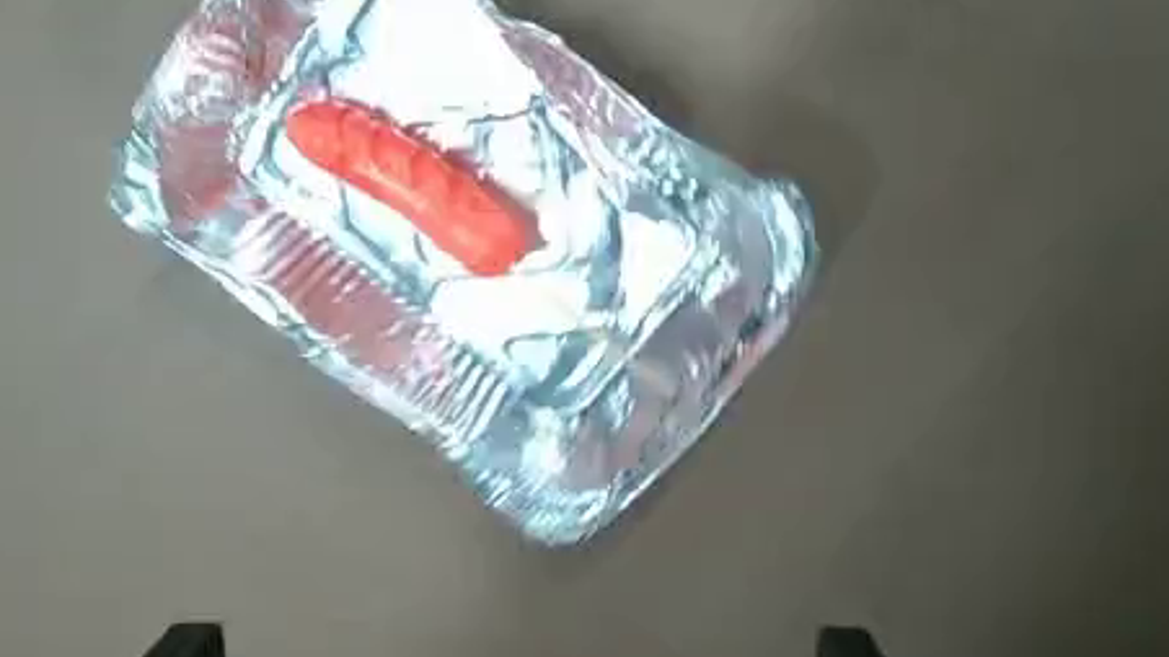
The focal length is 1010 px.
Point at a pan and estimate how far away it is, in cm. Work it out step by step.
Position in the image: (603, 368)
Opposite edges: (324, 370), (573, 49)
Apparent size = √((573 − 324)² + (370 − 49)²) = 406 px
Real size ≈ 14.5 cm
Distance = focal length × real size ÷ apparent size = 1010 × 14.5 ÷ 406 = 36.1 cm
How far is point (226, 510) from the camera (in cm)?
42.9
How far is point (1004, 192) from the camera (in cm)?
37.9
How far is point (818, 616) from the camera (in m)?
0.42
